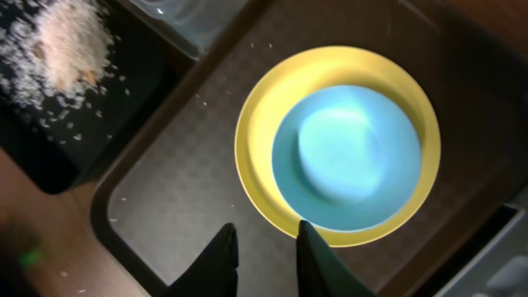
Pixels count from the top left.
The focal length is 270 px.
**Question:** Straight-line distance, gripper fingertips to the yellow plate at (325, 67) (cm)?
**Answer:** Distance is 20.4 cm.

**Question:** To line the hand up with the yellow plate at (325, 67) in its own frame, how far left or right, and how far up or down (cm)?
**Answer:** Move the gripper 6.0 cm right and 3.5 cm up.

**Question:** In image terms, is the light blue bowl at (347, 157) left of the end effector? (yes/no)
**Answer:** no

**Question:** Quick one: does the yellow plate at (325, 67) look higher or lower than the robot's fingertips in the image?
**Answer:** In the image, the yellow plate at (325, 67) appears higher than the robot's fingertips.

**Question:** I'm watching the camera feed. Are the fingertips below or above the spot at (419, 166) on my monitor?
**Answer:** The fingertips appear below the spot at (419, 166) in the image.

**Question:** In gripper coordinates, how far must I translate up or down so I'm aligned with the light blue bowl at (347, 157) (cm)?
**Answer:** The gripper should go 4.4 cm down.

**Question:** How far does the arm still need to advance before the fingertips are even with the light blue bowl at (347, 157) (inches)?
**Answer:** About 6.1 in along the axis.

